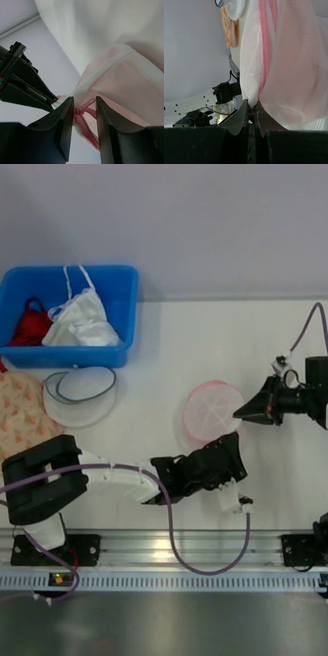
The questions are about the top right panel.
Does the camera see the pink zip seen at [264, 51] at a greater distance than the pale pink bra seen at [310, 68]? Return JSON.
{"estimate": false}
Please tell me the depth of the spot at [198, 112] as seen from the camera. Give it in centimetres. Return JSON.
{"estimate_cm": 35.1}
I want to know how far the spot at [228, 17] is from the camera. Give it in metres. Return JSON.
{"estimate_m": 0.523}
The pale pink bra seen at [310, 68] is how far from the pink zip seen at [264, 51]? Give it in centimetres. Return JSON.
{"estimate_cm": 6.2}
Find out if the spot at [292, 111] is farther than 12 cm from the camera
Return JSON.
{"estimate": true}
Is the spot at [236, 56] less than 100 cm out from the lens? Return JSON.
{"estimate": true}
